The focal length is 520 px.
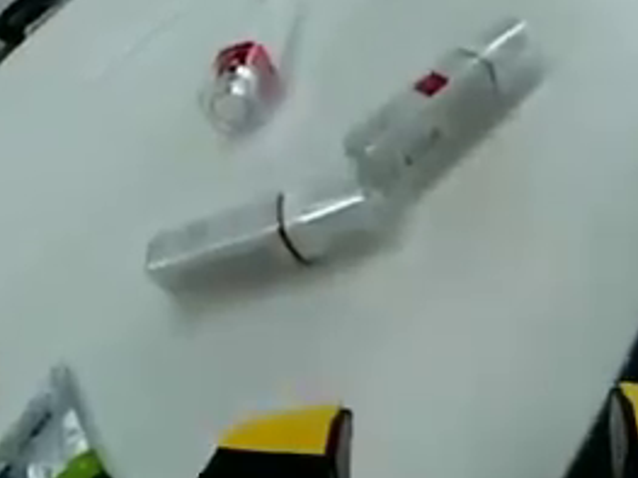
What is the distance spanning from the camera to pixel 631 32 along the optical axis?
0.249 m

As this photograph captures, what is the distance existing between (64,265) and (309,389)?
22.6 centimetres

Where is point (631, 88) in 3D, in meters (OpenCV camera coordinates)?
(0.162, -0.078, 0.225)

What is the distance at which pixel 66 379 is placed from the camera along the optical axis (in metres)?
0.275

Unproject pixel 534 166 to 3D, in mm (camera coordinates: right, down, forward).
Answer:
(101, -34, 225)

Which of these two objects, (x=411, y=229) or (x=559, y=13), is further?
(x=559, y=13)

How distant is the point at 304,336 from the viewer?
22.7 centimetres

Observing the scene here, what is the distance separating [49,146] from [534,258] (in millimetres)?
477

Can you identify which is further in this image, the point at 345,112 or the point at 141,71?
the point at 141,71

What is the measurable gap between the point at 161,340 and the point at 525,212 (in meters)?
0.193

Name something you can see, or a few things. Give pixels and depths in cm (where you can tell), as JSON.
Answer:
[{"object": "white table", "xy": [496, 309], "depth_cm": 19.4}, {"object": "green packet", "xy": [49, 459]}, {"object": "red band", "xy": [253, 57]}, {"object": "red label", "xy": [433, 83], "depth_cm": 24.2}, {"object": "silver bottle", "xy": [258, 236], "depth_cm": 23.5}]

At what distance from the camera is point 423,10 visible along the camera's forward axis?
34.6 cm

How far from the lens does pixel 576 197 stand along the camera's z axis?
0.205 m

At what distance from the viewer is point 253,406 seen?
217 mm

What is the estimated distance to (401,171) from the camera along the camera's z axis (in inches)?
9.65

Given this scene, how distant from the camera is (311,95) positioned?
331mm

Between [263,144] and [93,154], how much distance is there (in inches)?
7.61

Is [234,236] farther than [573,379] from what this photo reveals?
Yes
